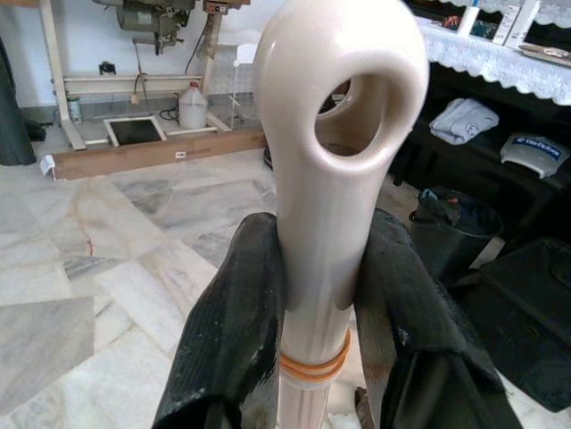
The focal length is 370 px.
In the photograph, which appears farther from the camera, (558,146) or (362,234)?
(558,146)

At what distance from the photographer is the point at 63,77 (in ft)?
5.215

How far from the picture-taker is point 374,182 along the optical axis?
0.073 meters

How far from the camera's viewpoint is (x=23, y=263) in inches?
42.00

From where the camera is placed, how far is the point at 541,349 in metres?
0.951

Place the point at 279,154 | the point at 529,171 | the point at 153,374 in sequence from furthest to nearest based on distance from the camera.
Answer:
the point at 529,171 > the point at 153,374 > the point at 279,154

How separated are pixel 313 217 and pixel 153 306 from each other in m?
1.070

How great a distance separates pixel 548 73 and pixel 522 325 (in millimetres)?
808

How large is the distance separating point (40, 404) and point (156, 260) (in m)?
0.470

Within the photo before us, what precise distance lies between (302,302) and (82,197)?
147.7 centimetres

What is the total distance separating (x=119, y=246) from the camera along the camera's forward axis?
1181 millimetres

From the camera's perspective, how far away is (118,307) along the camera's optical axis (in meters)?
1.005

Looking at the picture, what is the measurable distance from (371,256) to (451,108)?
144.0 cm

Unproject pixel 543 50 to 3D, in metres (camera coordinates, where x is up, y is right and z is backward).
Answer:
(0.552, 0.828, -1.194)

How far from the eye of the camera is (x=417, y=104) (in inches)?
2.61

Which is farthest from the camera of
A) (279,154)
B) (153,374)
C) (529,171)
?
(529,171)

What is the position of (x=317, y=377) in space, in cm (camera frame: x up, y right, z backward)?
(-4.9, 0.7, -11.1)

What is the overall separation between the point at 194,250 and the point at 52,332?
45.5 centimetres

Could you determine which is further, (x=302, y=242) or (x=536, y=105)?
(x=536, y=105)

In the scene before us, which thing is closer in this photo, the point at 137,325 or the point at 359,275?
the point at 359,275

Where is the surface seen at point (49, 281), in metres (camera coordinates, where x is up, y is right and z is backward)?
(-0.187, -0.705, -1.033)

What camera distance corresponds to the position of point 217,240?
1280mm

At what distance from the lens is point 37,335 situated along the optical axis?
0.912 meters
